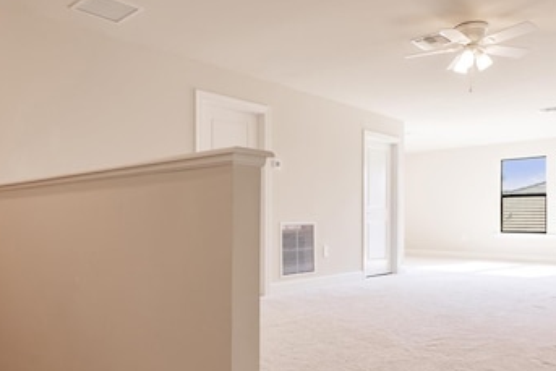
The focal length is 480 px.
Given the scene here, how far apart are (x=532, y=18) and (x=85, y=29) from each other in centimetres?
320

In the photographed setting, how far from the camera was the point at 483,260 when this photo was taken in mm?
8641

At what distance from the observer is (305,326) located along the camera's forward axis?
3455 millimetres

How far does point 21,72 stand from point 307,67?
238cm

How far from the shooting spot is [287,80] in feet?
16.3

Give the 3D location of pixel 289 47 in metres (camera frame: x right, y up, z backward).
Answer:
(0.09, 1.11, -4.06)

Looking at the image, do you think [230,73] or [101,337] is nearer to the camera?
[101,337]

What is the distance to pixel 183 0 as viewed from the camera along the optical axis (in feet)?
10.5

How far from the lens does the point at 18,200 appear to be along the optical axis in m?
2.51

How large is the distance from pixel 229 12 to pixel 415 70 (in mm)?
2059

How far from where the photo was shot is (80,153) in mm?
3550

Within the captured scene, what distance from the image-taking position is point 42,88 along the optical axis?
3.39 meters

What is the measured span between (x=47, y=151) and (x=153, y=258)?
213 cm

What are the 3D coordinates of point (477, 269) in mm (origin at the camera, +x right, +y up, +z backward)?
(2979, -1274, -7027)

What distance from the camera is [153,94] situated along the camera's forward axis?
160 inches

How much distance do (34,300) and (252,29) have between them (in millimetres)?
2422

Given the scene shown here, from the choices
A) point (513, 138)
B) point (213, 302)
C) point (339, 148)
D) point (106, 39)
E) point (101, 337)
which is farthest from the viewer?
point (513, 138)

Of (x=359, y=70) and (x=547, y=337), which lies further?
(x=359, y=70)

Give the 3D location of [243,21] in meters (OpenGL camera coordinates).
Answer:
(-0.24, 1.15, -3.55)

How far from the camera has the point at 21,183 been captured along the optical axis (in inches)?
95.2

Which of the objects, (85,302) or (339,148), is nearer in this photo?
(85,302)

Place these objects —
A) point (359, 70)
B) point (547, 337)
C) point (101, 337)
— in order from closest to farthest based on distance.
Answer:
point (101, 337) < point (547, 337) < point (359, 70)

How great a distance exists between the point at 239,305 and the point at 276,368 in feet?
4.19
